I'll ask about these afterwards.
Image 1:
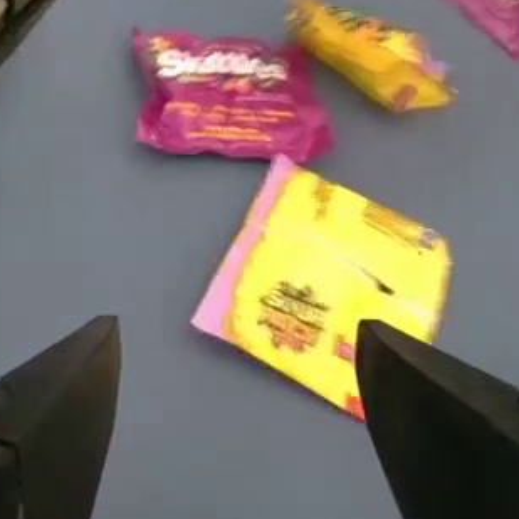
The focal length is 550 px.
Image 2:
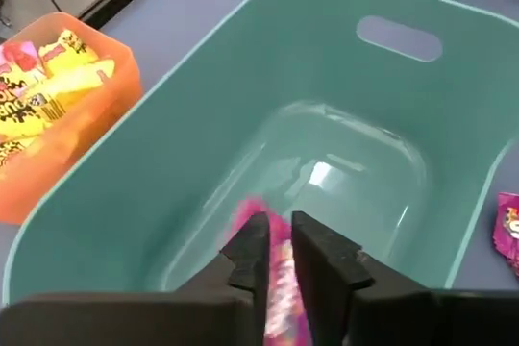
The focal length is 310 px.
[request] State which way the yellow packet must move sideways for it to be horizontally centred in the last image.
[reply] right
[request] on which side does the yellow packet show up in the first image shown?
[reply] right
